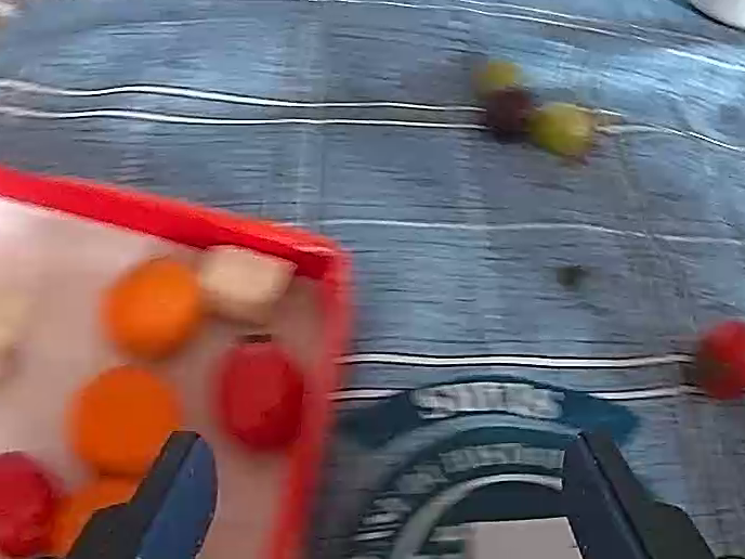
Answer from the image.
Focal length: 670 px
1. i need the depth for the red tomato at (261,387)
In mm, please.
That's 190 mm.
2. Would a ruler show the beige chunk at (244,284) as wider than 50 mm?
No
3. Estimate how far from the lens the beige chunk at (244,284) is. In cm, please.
I'd estimate 22.2 cm.
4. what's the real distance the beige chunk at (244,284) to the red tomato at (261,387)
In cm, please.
~4.4 cm
